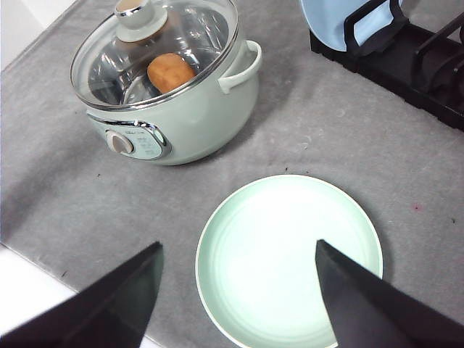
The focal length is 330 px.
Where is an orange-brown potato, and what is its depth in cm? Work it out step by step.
Position in the image: (170, 71)
Opposite edges: (151, 82), (185, 61)
Size in the image = √((185 − 151)² + (82 − 61)²) = 40 px
Actual size ≈ 5.9 cm
Depth = focal length × actual size / size in the image = 330 × 5.9 / 40 = 48.7 cm
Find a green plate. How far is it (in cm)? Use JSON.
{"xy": [290, 257], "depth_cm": 37.2}
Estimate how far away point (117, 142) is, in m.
0.42
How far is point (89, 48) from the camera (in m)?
0.49
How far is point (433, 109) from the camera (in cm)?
42.2
